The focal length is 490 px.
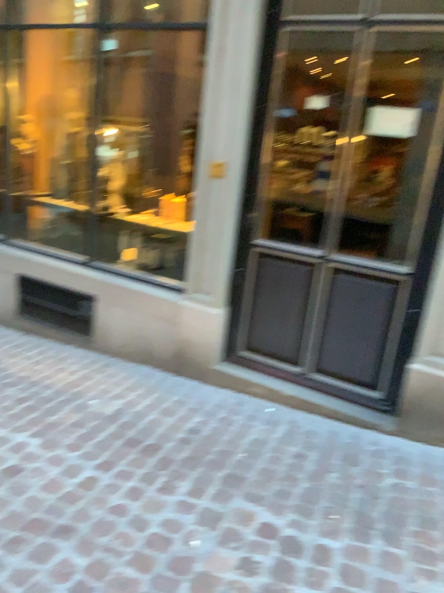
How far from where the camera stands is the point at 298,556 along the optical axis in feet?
5.41

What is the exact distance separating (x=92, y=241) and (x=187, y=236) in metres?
0.89

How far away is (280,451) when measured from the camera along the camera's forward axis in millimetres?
2250

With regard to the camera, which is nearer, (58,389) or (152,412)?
(152,412)

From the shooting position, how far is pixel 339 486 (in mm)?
2008

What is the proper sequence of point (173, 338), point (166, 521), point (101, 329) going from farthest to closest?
point (101, 329) > point (173, 338) > point (166, 521)

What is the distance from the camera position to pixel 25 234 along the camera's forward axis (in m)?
3.83

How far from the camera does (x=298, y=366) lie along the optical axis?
109 inches

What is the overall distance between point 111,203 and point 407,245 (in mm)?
2192

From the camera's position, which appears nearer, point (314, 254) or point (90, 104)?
point (314, 254)

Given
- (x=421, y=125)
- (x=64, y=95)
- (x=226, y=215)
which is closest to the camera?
(x=421, y=125)

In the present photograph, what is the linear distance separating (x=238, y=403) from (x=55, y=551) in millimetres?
1291

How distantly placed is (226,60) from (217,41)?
0.11 metres

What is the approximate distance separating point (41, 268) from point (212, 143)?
160 cm

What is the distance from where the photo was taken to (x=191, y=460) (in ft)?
7.05

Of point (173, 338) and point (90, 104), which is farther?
point (90, 104)

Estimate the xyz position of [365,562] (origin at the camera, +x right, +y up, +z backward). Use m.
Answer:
(0.48, -0.90, -1.62)

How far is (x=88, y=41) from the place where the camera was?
427 cm

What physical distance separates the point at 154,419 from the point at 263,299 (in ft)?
2.92

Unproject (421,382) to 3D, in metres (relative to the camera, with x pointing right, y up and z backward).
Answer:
(0.95, -0.44, -2.35)

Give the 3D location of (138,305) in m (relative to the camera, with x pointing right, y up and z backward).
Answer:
(-0.52, -0.10, -3.10)

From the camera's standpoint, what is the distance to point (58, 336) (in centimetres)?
344

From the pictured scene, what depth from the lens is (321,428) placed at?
2463mm
